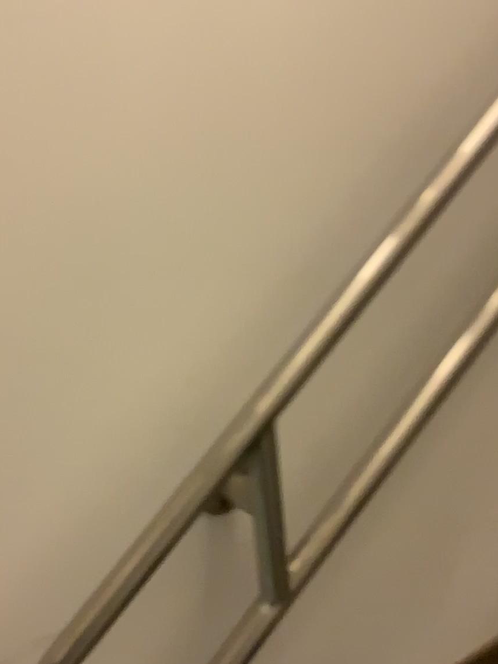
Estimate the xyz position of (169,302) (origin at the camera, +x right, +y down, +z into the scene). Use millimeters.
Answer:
(-80, -30, 944)

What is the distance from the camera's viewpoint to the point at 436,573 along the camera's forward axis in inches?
50.9

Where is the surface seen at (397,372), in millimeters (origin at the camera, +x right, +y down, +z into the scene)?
(180, 49, 1153)

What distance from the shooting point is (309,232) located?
1.03 meters

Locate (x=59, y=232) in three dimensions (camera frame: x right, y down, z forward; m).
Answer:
(-0.17, -0.09, 0.86)

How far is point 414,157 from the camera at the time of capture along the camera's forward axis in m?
1.10

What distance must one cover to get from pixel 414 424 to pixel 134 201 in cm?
41

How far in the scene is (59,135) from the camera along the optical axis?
2.75ft

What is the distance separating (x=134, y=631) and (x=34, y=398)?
0.30 metres

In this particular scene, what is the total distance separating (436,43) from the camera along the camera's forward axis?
1081mm

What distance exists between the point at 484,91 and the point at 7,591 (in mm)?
788

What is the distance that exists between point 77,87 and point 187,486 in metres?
0.39

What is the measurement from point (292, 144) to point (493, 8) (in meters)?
0.33

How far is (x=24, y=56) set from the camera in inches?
31.6

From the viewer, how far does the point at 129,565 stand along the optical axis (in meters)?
0.88

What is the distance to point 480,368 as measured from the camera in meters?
1.25

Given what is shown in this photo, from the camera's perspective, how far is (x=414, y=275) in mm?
1145

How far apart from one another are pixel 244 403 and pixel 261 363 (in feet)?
0.28
